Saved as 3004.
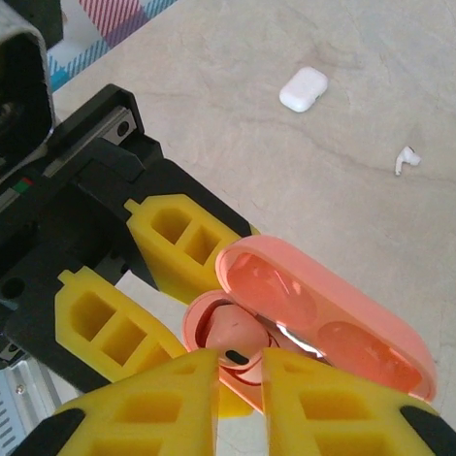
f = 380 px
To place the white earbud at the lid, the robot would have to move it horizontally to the left in the image.
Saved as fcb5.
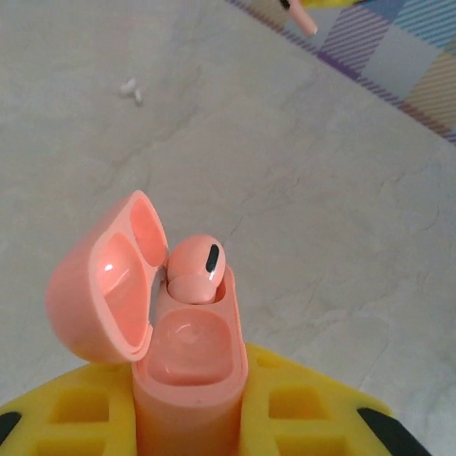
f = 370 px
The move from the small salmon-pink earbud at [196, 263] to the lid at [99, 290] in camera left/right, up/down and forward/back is 1.6 centimetres to the left, 0.1 centimetres down and 3.3 centimetres back.
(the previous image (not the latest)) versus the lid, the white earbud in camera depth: farther
